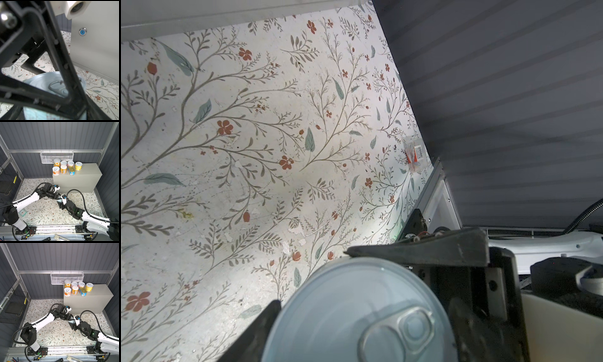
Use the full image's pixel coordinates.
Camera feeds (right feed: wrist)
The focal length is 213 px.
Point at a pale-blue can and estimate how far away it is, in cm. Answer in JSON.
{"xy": [339, 328], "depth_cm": 7.7}
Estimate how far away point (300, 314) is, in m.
0.077
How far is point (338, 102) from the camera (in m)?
0.357
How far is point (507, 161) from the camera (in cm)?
55.7
